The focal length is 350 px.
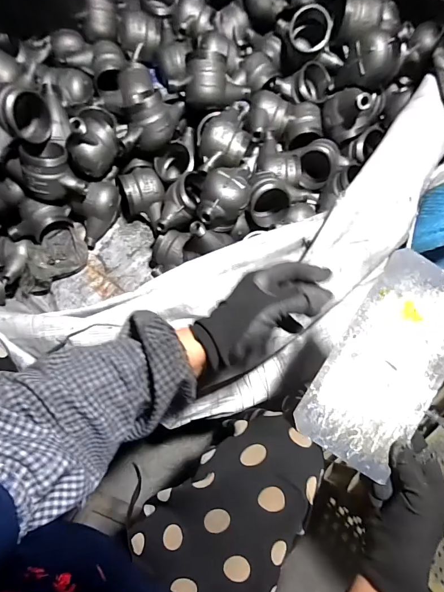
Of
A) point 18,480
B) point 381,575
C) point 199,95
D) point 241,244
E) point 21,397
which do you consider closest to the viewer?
point 18,480

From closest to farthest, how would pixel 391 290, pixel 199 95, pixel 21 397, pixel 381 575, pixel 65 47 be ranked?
pixel 21 397, pixel 381 575, pixel 391 290, pixel 199 95, pixel 65 47

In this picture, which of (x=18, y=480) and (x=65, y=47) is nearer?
(x=18, y=480)

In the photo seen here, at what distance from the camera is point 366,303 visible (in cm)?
39.2

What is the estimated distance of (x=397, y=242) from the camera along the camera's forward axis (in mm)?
570

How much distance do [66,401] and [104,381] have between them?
0.114 ft

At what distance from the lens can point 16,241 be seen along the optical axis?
731 mm

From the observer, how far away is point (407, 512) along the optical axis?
12.01 inches

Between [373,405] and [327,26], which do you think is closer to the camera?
[373,405]

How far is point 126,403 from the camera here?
0.289 m

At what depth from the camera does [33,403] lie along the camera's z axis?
0.856ft

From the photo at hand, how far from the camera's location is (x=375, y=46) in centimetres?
73.3

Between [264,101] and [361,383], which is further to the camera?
[264,101]

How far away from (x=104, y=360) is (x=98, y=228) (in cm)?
51.2

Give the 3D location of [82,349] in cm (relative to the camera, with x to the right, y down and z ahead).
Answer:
(-12.7, 5.1, 30.5)

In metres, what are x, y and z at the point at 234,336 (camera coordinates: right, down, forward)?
(0.011, 0.041, 0.318)

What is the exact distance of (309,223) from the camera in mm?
648

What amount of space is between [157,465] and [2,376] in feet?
1.835

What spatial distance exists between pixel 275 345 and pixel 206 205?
0.264 m

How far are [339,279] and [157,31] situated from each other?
0.710m

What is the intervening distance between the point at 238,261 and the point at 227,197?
0.127 m

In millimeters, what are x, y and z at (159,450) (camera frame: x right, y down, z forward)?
(-144, 359, 741)

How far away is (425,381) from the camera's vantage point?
0.375 m
